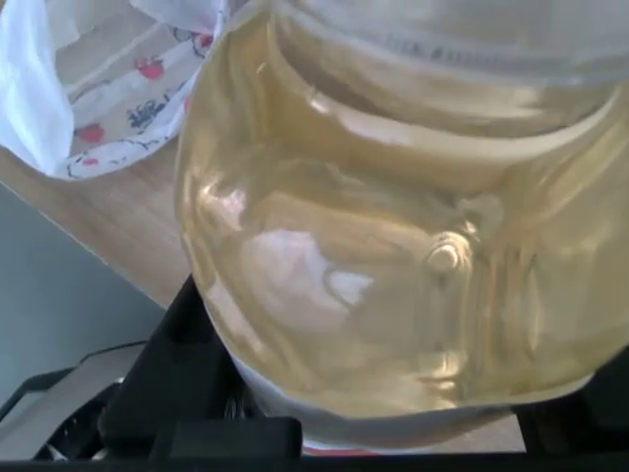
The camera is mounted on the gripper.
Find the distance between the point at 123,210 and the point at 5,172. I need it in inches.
about 5.5 inches
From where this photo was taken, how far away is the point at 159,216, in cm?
about 43.8 centimeters
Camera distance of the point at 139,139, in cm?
about 42.7 centimeters
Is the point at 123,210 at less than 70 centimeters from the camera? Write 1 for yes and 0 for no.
1
